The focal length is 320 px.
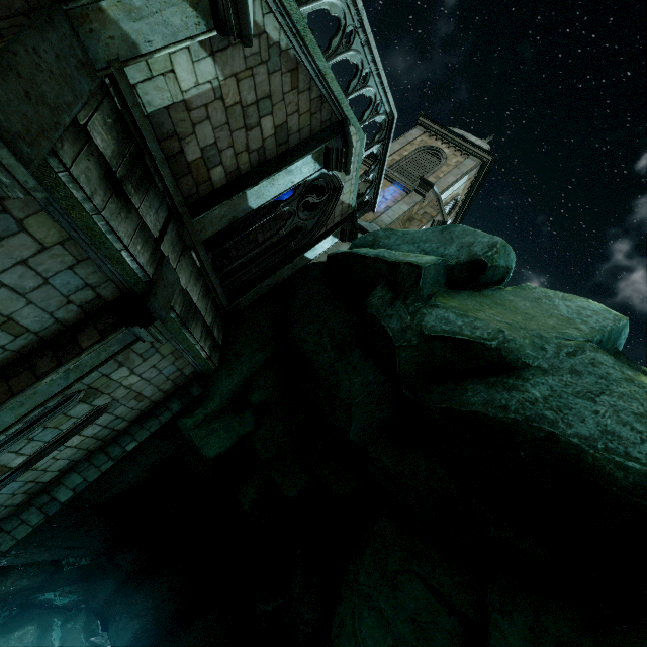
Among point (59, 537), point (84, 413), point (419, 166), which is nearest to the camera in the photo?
point (84, 413)

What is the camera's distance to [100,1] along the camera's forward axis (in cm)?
342

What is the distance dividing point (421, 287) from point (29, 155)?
588 cm

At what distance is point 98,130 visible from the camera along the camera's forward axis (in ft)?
12.7

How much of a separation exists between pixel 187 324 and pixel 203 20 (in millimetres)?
4912

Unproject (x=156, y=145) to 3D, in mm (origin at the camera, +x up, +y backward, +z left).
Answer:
(2622, -4754, 2459)

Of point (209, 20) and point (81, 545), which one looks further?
point (81, 545)

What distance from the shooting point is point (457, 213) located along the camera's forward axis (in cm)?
2308

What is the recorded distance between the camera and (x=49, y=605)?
41.4ft

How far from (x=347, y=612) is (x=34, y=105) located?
10739 millimetres

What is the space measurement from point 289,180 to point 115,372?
216 inches

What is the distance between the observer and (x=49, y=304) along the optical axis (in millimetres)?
4605

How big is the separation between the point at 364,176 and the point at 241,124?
4.98m

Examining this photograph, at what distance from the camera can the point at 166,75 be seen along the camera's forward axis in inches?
184

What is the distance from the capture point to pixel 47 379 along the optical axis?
4.71 meters

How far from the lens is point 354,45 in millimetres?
6562

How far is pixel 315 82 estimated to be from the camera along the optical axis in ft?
21.5

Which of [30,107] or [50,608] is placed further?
[50,608]

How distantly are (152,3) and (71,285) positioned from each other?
12.0 ft

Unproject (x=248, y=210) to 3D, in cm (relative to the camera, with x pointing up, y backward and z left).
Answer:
(244, -701, 163)

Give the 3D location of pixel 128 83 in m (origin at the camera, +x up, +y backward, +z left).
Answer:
(3.00, -4.05, 2.43)

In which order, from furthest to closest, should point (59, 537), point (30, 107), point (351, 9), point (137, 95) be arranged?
point (59, 537)
point (351, 9)
point (137, 95)
point (30, 107)
